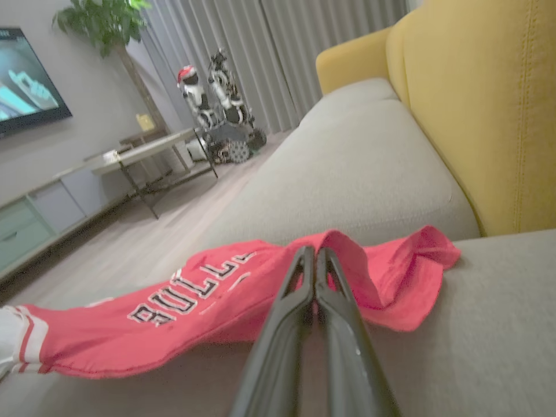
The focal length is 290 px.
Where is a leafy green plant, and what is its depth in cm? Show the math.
Pixel: (107, 21)
Edge pixels: (59, 28), (141, 28)
Apparent size = 141 − 59 = 82 px
Real size ≈ 68.2 cm
Distance from the camera = focal length × real size / apparent size = 290 × 68.2 / 82 = 241.2 cm
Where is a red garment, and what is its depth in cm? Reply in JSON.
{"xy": [112, 339], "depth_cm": 24.9}
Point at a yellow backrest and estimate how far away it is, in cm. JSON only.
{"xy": [540, 81], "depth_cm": 31.0}
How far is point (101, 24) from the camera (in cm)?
251.0
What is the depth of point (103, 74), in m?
2.760
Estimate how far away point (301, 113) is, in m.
3.478
